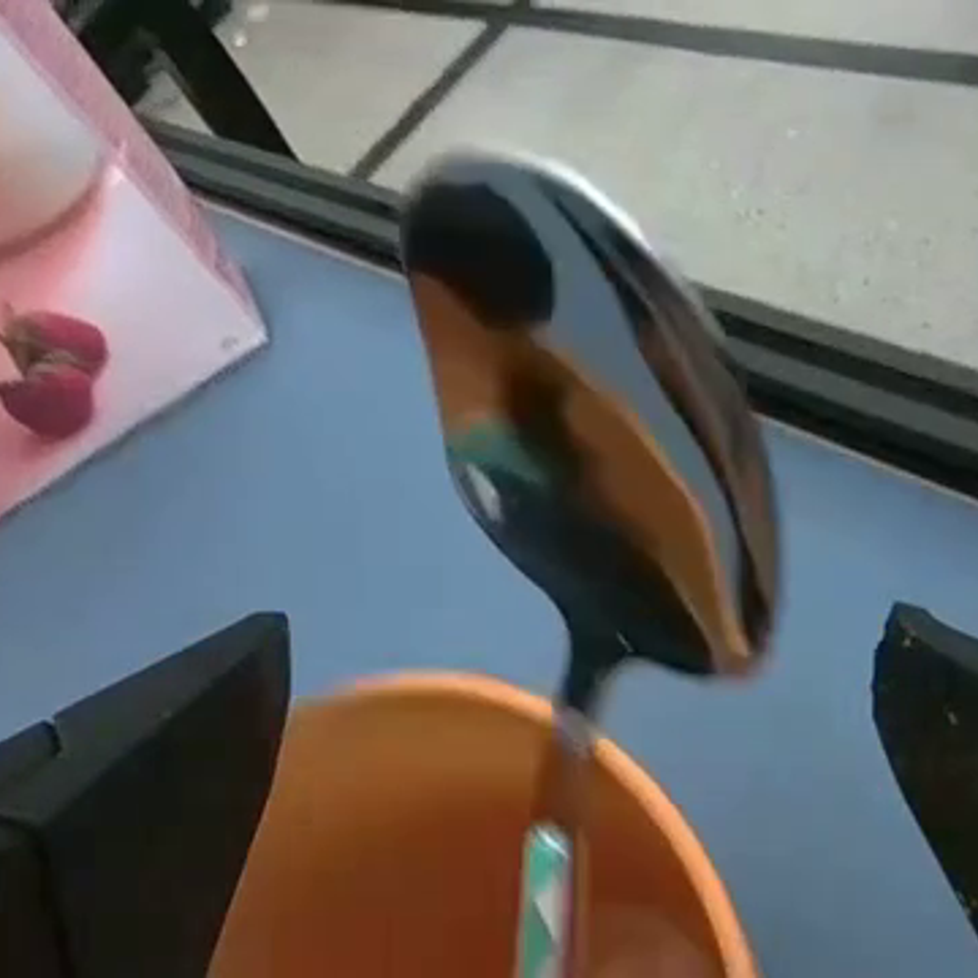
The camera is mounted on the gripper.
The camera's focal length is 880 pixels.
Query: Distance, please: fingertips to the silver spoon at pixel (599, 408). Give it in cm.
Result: 4.8
